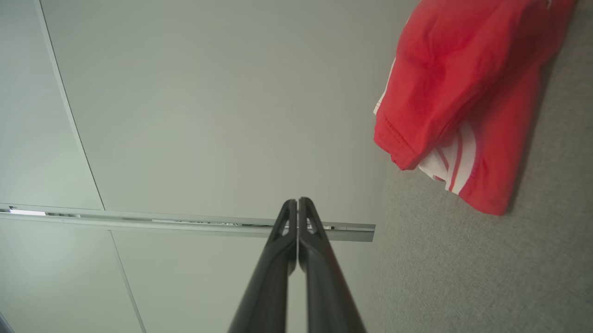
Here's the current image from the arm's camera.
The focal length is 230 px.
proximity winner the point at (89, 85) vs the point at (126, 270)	The point at (89, 85).
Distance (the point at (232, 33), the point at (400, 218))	630mm.
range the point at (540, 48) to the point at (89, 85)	959mm.
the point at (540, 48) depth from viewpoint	157mm.
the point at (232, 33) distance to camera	614mm.
